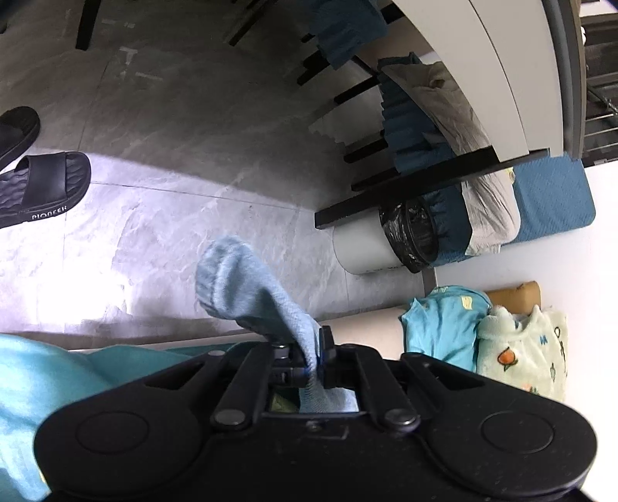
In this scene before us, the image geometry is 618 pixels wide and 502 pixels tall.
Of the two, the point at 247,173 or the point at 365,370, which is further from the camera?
the point at 247,173

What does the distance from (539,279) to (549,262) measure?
3.21 inches

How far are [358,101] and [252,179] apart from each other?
0.841 m

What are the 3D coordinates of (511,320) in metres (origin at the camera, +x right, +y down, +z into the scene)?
(0.458, 0.130, 0.553)

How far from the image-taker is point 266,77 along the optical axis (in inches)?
32.62

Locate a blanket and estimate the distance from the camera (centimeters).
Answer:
[525,347], 57.6 centimeters

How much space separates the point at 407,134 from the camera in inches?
32.91

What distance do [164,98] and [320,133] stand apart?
0.573 m

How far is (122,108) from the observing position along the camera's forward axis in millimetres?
481

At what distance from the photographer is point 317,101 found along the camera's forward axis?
1.003 meters

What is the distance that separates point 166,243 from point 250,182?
0.288 m

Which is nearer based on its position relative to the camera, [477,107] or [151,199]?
[477,107]

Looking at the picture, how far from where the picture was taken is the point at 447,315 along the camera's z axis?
56.8 cm

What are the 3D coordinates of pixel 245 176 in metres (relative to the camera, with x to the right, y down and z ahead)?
(-0.186, -0.230, 0.715)

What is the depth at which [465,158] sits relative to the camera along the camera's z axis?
0.534 metres

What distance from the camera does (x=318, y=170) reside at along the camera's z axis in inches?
36.39

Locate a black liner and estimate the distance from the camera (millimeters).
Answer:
(403, 236), 734 millimeters

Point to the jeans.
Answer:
(247, 289)

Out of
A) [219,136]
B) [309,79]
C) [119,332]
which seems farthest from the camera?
[309,79]

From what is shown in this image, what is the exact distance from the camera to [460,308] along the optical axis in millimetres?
623
